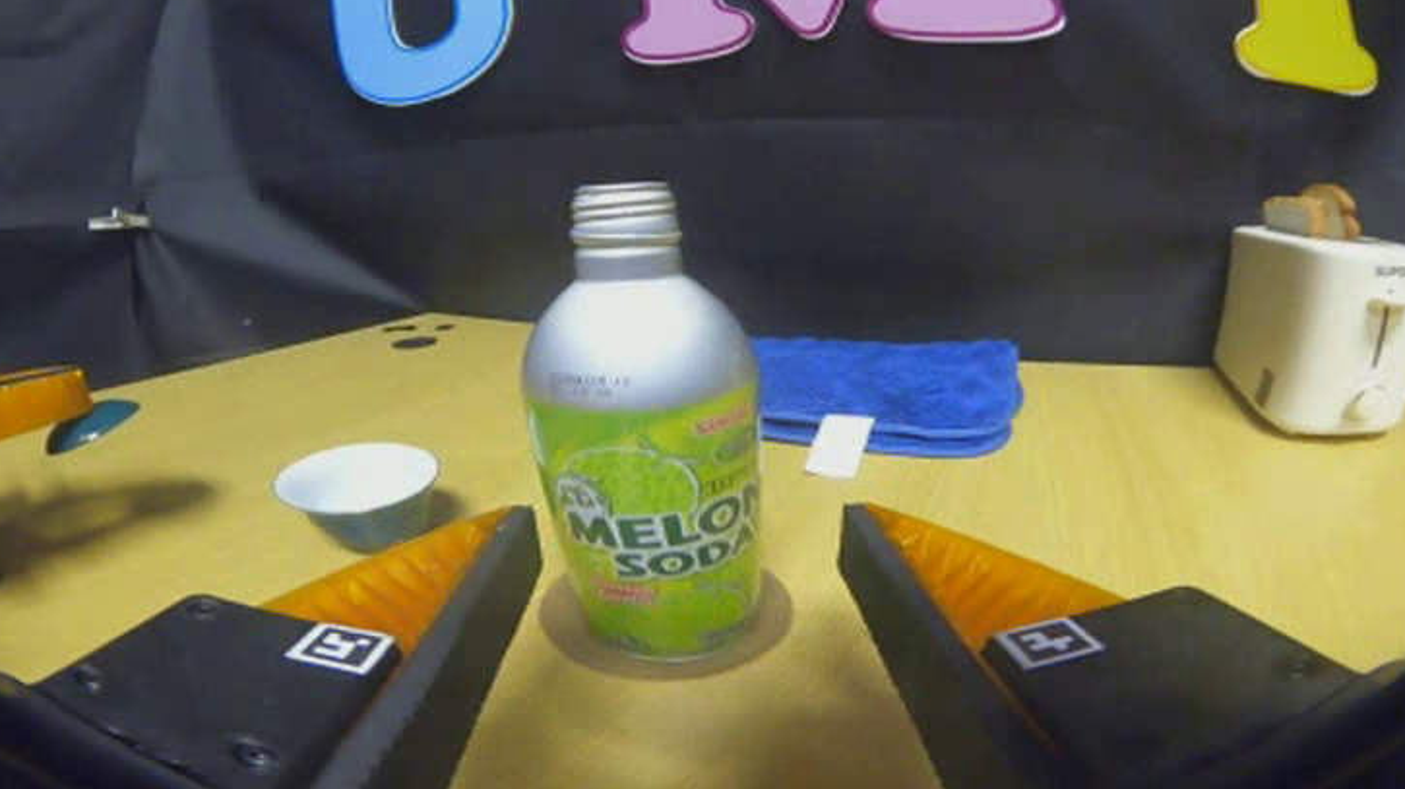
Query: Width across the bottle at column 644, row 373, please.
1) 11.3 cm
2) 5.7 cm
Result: 2
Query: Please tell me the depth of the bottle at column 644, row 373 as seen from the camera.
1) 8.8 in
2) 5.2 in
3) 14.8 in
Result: 2
